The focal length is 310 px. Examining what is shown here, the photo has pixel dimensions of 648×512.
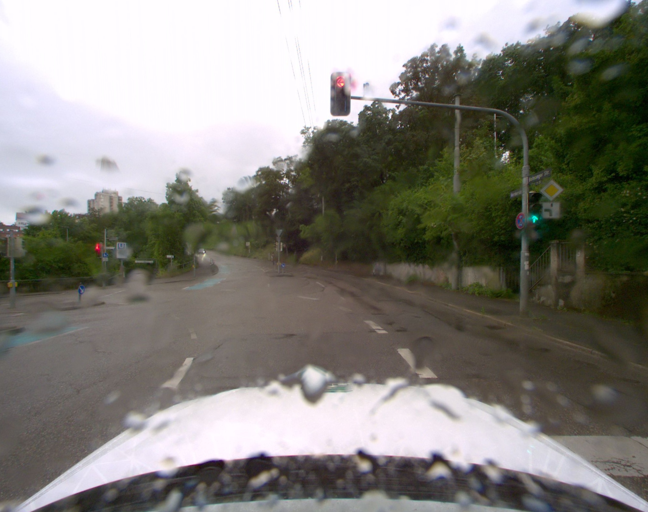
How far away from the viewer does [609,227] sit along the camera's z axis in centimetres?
775

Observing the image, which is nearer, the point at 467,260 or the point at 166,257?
the point at 467,260

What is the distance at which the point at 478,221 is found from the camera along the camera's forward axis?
1181 cm

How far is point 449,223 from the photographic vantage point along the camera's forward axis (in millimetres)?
14257

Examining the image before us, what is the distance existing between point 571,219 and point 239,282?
19.1 metres

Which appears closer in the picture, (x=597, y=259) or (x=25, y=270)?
(x=597, y=259)

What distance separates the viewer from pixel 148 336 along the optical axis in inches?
276

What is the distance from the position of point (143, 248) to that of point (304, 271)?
48.7 m

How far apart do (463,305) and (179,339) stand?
8.53 m

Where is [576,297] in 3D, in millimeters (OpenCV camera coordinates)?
(7031, 1134, 8690)

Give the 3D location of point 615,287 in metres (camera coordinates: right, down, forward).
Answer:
(7.09, 0.77, 7.61)

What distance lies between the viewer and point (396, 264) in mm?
24427

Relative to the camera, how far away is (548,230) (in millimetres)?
11426

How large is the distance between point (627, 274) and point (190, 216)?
123ft

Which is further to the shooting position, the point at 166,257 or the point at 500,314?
the point at 166,257

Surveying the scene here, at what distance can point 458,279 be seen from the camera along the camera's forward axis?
15.2 meters

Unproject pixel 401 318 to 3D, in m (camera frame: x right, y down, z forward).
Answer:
(2.19, 1.75, 8.78)

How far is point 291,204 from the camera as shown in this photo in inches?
2355

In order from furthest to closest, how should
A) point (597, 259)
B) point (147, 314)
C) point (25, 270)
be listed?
point (25, 270), point (147, 314), point (597, 259)

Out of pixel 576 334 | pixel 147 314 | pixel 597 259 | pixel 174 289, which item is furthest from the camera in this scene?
pixel 174 289

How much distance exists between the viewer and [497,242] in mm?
12320

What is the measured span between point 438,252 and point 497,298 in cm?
597

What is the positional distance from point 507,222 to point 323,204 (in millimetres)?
32618
